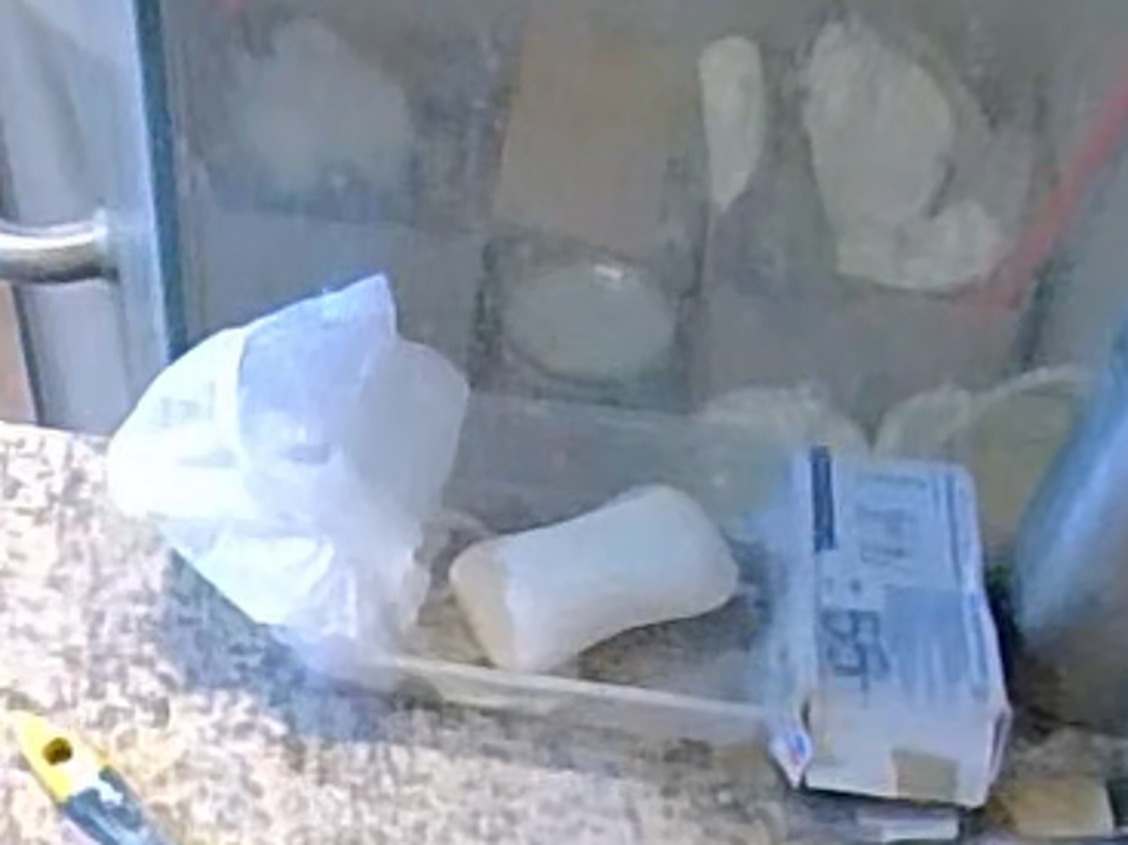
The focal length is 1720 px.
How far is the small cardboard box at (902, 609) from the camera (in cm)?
56.0
